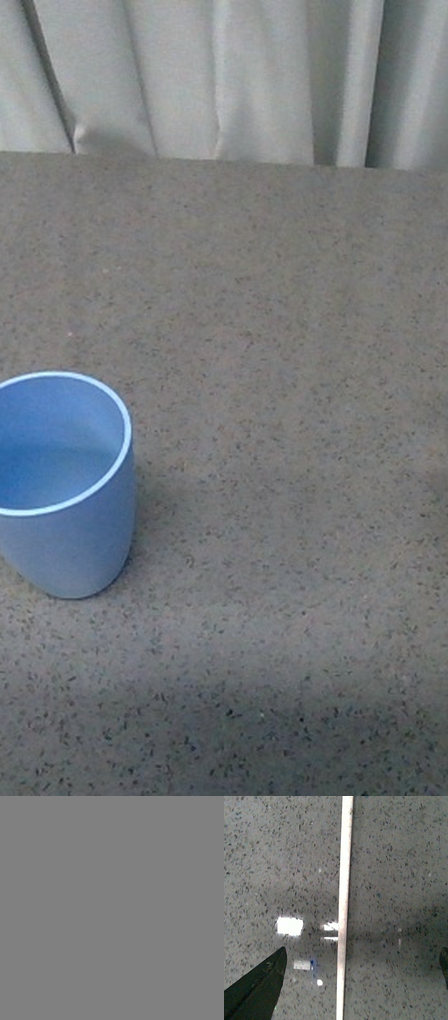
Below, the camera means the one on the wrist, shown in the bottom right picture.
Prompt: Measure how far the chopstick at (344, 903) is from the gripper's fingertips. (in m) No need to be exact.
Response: 0.04

